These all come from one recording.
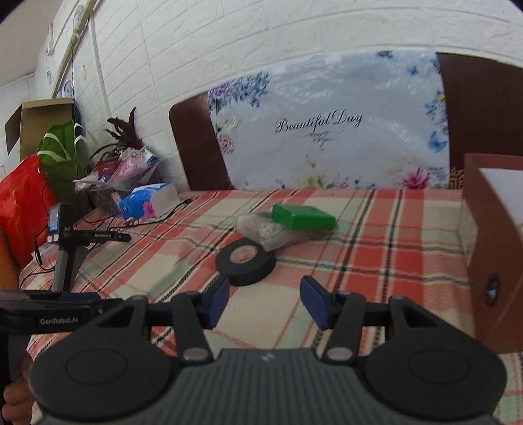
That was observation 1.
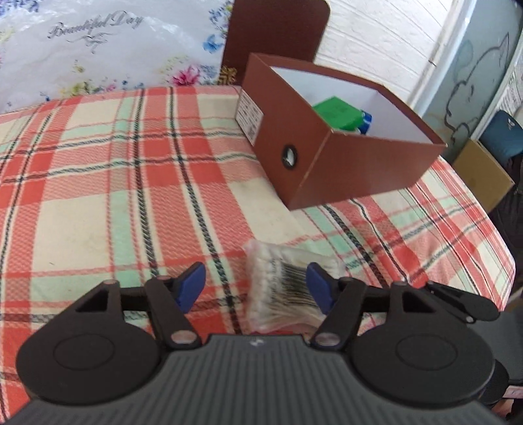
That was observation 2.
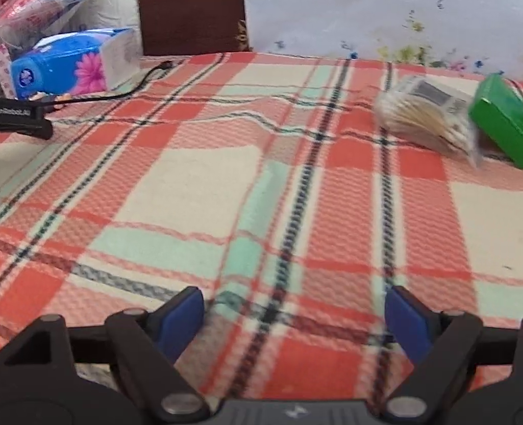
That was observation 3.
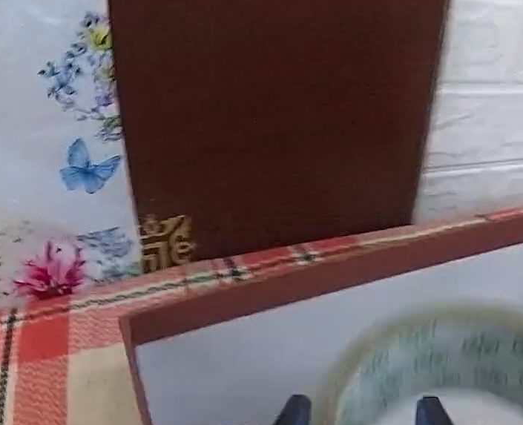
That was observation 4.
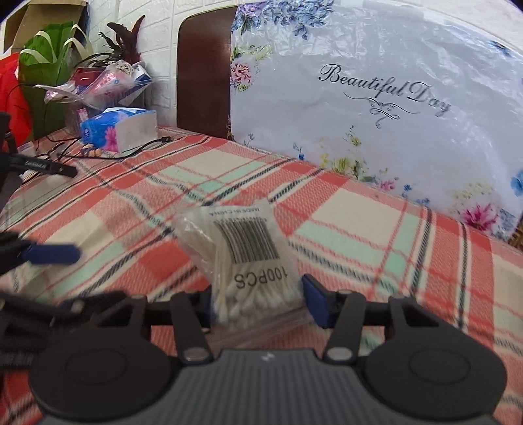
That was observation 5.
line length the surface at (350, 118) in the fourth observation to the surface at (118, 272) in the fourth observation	18.4 centimetres
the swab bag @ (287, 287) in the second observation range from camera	15.5 centimetres
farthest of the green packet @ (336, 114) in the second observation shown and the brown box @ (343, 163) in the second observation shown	the green packet
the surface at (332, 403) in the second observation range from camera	3.8 centimetres
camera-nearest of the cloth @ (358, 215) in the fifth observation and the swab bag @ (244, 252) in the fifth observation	the swab bag
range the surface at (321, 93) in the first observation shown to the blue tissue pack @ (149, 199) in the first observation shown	42.5 centimetres
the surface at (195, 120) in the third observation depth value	28.7 centimetres
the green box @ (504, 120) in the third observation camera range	21.1 centimetres
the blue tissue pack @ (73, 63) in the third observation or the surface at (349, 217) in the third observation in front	the surface at (349, 217) in the third observation
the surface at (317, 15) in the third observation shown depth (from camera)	42.0 centimetres
